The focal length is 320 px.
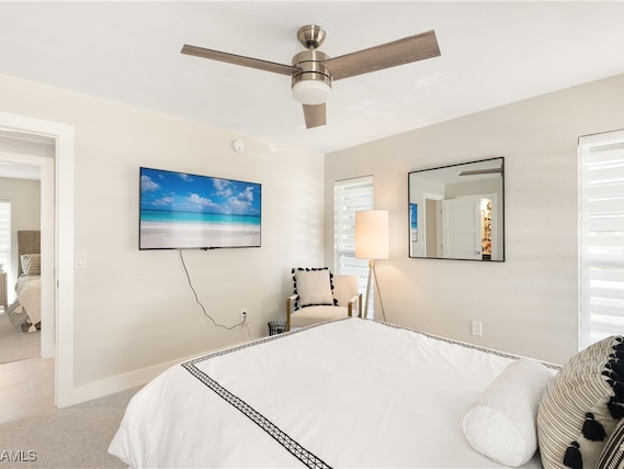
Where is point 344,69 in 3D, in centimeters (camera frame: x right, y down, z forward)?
(17, -87, 167)

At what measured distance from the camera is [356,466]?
94cm

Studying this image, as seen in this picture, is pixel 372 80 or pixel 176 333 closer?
pixel 372 80

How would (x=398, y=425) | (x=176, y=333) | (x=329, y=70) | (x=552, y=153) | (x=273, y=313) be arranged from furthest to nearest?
(x=273, y=313) → (x=176, y=333) → (x=552, y=153) → (x=329, y=70) → (x=398, y=425)

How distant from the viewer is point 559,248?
2547 mm

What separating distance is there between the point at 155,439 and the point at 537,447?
55.2 inches

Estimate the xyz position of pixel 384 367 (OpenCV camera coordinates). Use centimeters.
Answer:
(37, 67, 161)

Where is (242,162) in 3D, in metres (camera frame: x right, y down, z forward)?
(-0.78, -0.82, 3.58)

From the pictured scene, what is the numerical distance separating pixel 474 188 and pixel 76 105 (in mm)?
3516

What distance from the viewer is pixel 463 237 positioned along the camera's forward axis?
3077 millimetres

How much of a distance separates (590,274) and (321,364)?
227 centimetres

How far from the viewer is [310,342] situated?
6.53ft

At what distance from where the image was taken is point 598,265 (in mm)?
2416

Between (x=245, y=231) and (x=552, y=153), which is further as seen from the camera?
(x=245, y=231)

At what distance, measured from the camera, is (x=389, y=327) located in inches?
90.9

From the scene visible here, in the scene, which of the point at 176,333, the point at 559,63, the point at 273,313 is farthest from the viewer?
the point at 273,313

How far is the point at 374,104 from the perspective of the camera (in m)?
2.78

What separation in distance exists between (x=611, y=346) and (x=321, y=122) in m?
1.88

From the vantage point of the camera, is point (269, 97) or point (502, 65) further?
point (269, 97)

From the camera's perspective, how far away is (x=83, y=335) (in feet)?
8.52

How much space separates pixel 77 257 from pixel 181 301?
0.96 metres

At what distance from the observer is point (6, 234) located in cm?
569

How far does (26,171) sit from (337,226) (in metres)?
5.37
